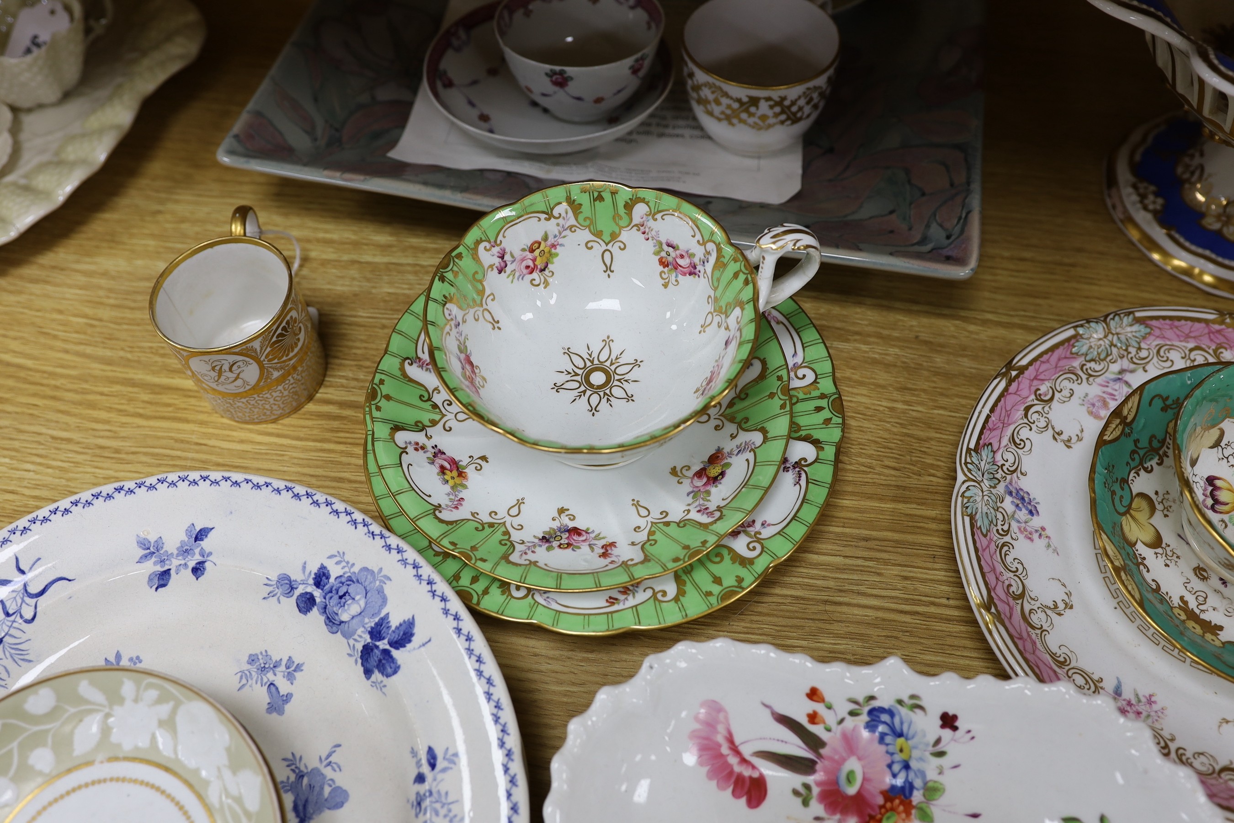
To fit around the green and gold teacup at (602, 316), the fingers should spread 9.3 centimeters.
To fit around the white teacup with gold pattern at (240, 325), the fingers should spread 6.6 centimeters.
The estimated distance from the green and gold teacup at (602, 316) to the white teacup with gold pattern at (240, 325) is 13.4 centimeters.
Of the white teacup with gold pattern at (240, 325) and the green bordered saucer at (721, 560), the one in front from the camera's view is the green bordered saucer.
